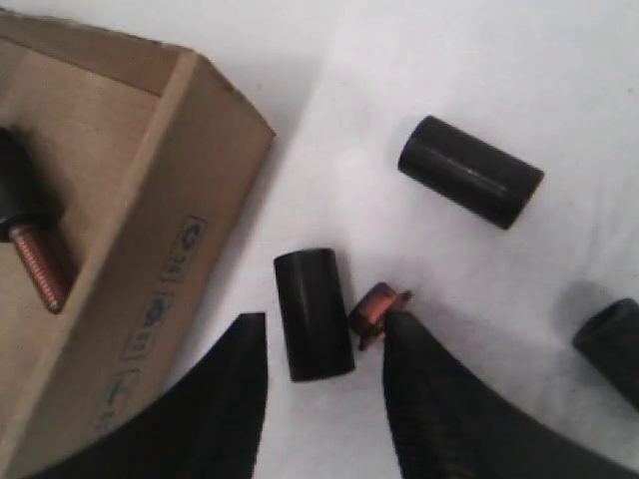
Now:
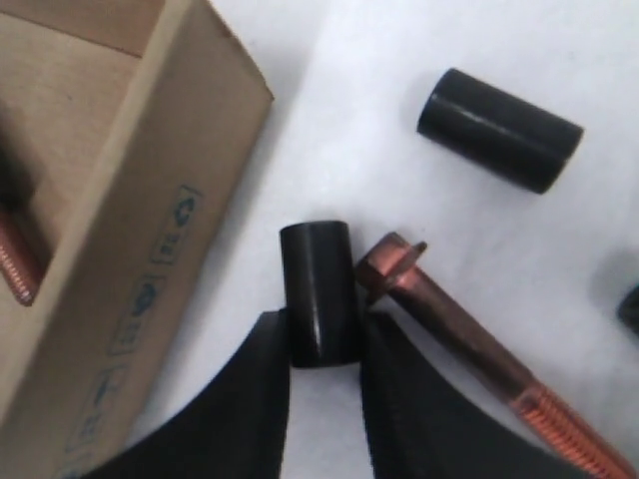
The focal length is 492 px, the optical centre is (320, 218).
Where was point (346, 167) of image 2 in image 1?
[337, 198]
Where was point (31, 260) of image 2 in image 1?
[59, 273]
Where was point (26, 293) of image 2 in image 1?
[54, 303]
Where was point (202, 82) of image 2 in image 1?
[207, 129]
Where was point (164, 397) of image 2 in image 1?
hidden
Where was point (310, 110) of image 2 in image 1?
[306, 146]
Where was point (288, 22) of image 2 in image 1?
[290, 68]
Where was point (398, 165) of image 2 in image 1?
[383, 198]
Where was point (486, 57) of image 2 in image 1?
[464, 104]
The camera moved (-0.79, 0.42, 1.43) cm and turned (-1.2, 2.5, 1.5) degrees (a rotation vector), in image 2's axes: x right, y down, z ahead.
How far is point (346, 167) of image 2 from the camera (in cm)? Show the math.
Same point in image 1: (337, 198)
Lens distortion: small
With the camera's turn undone = (337, 198) rotated by (1.2, -2.5, -1.5) degrees = (315, 188)
Shift in x = 315 - 346 = -31 px
Pixels from centre = 315 - 320 = -5 px
Depth = (focal length · move right - pixels from centre · move ahead) / shift = (492 · (-0.79) - (-5) · 1.43) / (-31) = (-388.68 - (-7.15)) / (-31) = -381.53 / (-31) = 12.3 cm
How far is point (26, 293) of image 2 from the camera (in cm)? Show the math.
Same point in image 1: (54, 303)
Lens distortion: small
With the camera's turn undone = (54, 303) rotated by (1.2, -2.5, -1.5) degrees = (29, 302)
Shift in y = 302 - 293 = 9 px, too small to triangulate
Depth ≈ 12.8 cm
